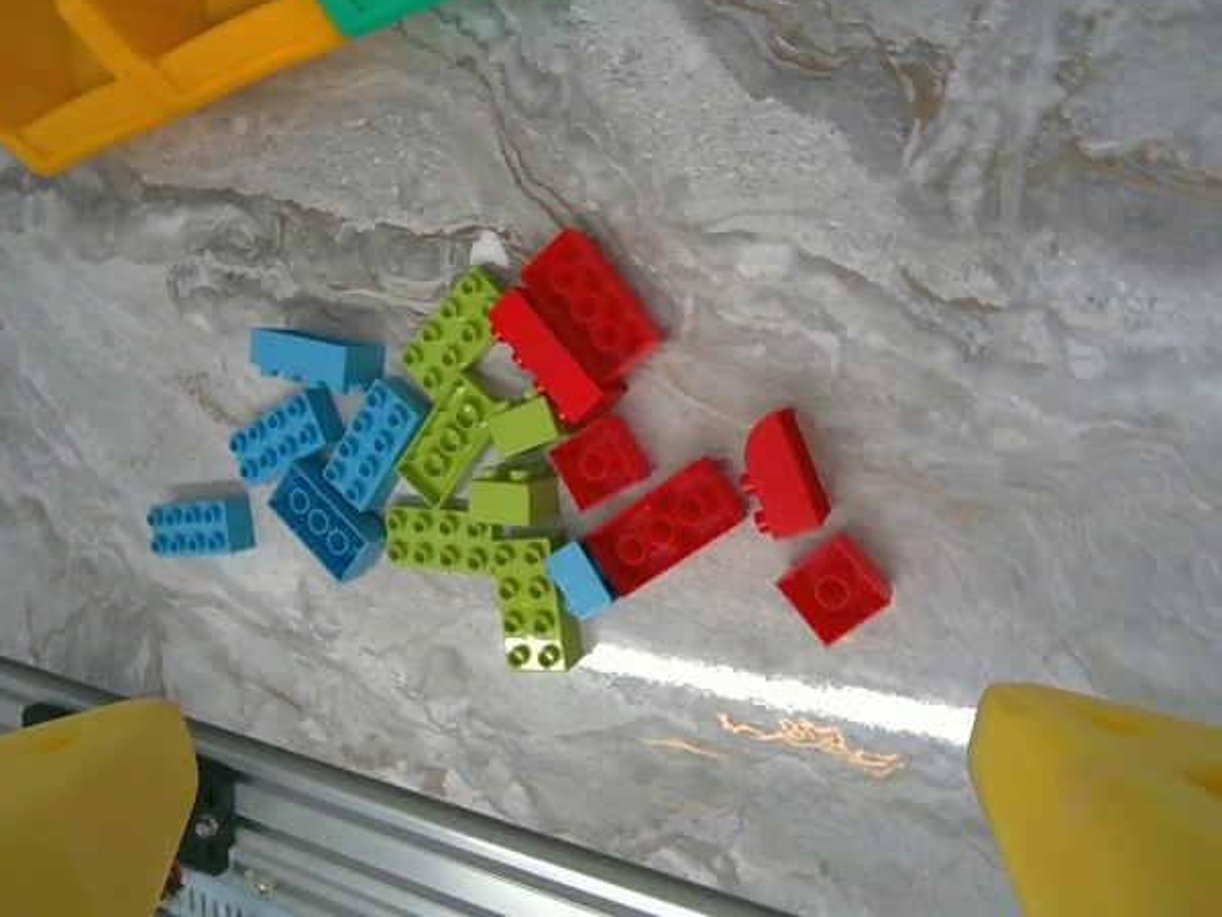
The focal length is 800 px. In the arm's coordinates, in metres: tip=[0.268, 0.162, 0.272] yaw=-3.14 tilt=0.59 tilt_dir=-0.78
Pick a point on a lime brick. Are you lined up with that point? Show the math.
Lime brick: at (455, 337)
Going straight down, the gripper lands at: (849, 488)
Gap right in the image: about -0.180 m
Gap up in the image: about 0.070 m
Image right, in the arm's axes = (cos(yaw), sin(yaw)) = (cos(-3.14), sin(-3.14)) = (-1.000, -0.002)
Image up, in the arm's axes = (-sin(yaw), cos(yaw)) = (0.002, -1.000)
Move = gap right * image right + gap up * image up = -0.180 * (-1.000, -0.002) + 0.070 * (0.002, -1.000) = (0.180, -0.070) m
Target = tip + move = (0.268, 0.162) + (0.180, -0.070) = (0.448, 0.092) m
Distance to move = sqrt(0.180^2 + (-0.070)^2) = 0.193 m
Lined up (within 0.02 m)? 0.193 >= 0.02, so no
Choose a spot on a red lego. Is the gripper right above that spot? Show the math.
Red lego: at (836, 585)
Going straight down, the gripper lands at: (849, 488)
Gap right in the image: about -0.003 m
Gap up in the image: about -0.037 m
Image right, in the arm's axes = (cos(yaw), sin(yaw)) = (cos(-3.14), sin(-3.14)) = (-1.000, -0.002)
Image up, in the arm's axes = (-sin(yaw), cos(yaw)) = (0.002, -1.000)
Move = gap right * image right + gap up * image up = -0.003 * (-1.000, -0.002) + (-0.037) * (0.002, -1.000) = (0.003, 0.037) m
Target = tip + move = (0.268, 0.162) + (0.003, 0.037) = (0.271, 0.199) m
Distance to move = sqrt(0.003^2 + 0.037^2) = 0.037 m
Lined up (within 0.02 m)? 0.037 >= 0.02, so no
